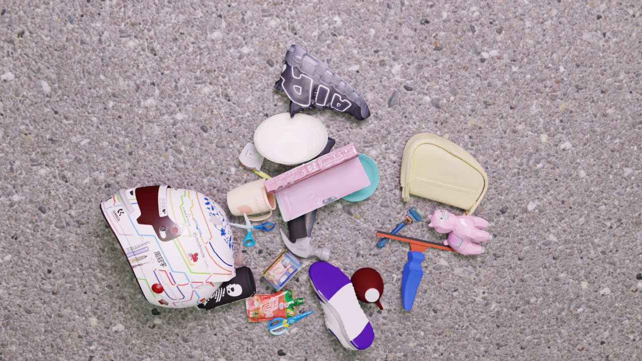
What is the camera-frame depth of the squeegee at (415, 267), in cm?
120.4
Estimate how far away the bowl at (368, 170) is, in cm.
116.3
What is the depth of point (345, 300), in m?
1.144
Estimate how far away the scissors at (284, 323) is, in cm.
121.4
